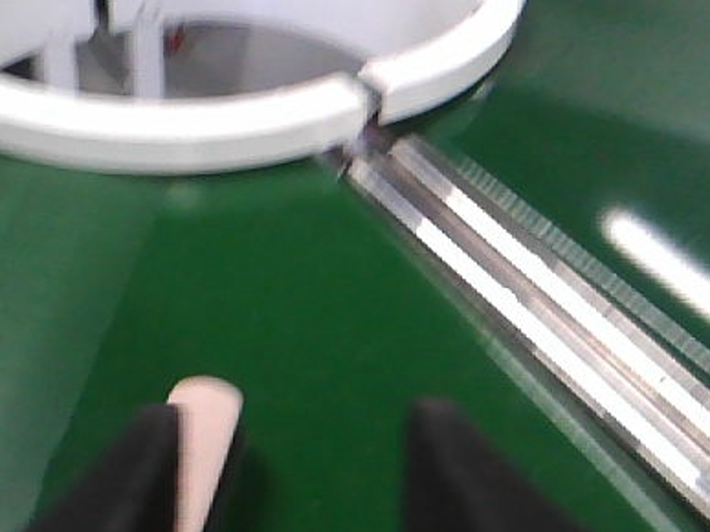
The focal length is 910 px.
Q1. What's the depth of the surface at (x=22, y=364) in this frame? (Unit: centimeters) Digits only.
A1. 52.4

